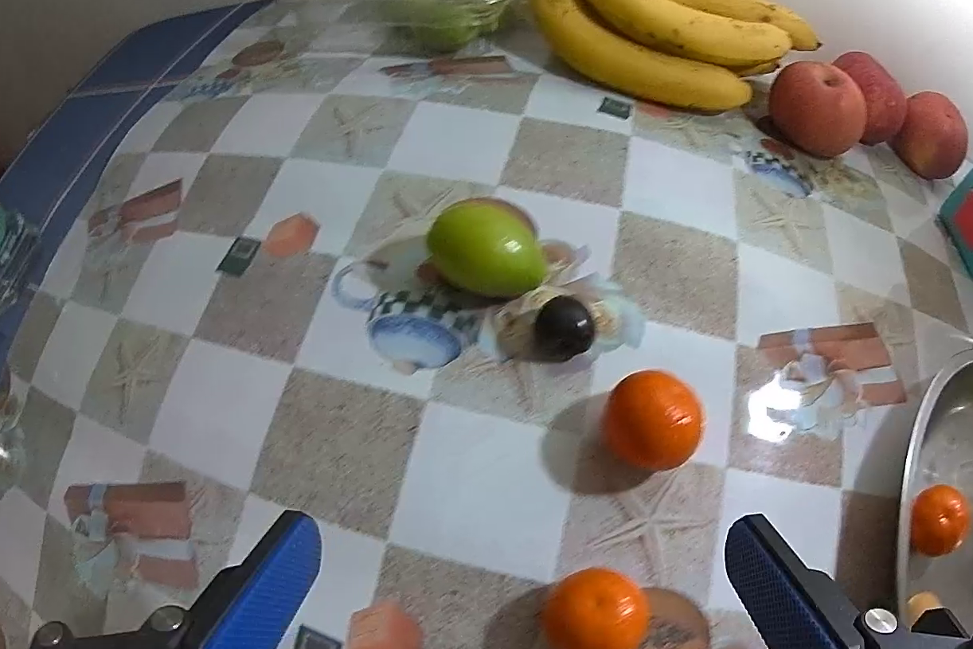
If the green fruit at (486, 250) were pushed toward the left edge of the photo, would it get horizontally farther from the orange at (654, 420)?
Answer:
yes
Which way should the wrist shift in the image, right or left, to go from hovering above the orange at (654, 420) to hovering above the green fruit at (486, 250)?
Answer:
left
